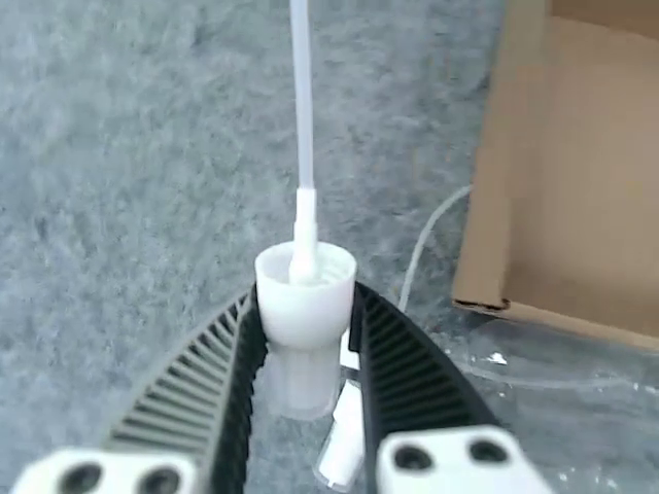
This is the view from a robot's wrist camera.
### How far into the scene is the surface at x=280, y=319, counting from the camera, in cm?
Its depth is about 11.9 cm.

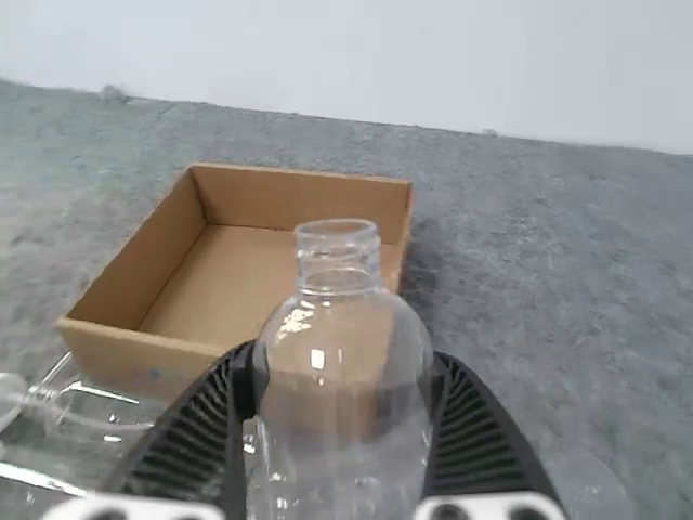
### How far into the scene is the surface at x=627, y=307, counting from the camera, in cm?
Its depth is about 29.9 cm.

